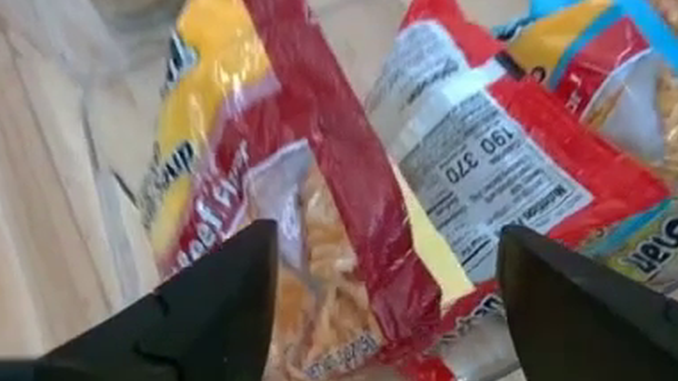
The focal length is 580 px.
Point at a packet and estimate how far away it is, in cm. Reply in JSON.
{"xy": [267, 145], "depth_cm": 14.8}
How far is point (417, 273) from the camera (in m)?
0.141
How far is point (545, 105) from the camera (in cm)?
19.7
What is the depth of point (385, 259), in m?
0.138
